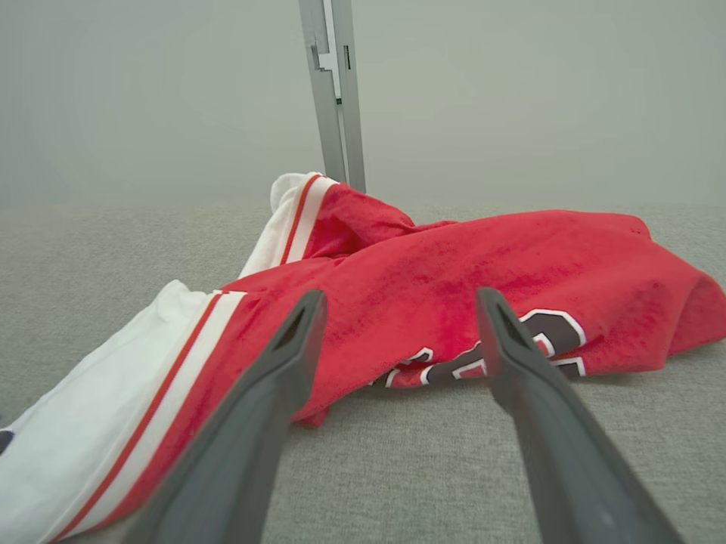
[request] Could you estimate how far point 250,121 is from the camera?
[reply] It's about 712 mm away.
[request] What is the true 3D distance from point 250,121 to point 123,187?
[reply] I'd say 356 mm.
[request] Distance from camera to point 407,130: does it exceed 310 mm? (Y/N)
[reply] Y
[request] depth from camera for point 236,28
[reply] The depth is 626 mm.
